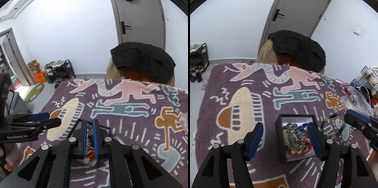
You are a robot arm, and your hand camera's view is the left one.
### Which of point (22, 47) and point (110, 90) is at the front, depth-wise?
Point (110, 90).

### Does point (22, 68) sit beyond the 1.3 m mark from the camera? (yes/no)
Yes.

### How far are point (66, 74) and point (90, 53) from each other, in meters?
0.66 m.

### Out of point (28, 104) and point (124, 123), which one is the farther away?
Point (28, 104).

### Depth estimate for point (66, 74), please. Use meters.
1.78 m.

